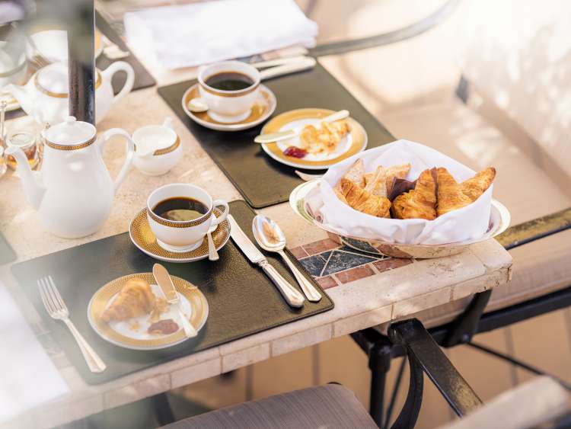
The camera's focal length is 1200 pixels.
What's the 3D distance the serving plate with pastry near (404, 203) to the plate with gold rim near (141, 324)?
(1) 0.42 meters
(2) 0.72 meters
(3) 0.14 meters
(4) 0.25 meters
1
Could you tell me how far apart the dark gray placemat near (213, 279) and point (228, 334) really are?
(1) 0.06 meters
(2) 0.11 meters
2
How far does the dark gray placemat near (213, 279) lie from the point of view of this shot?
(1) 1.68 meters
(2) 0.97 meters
1
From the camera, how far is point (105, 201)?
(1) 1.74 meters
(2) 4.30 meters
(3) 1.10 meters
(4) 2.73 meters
1
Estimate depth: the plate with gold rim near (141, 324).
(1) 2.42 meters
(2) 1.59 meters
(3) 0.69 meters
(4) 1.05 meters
2
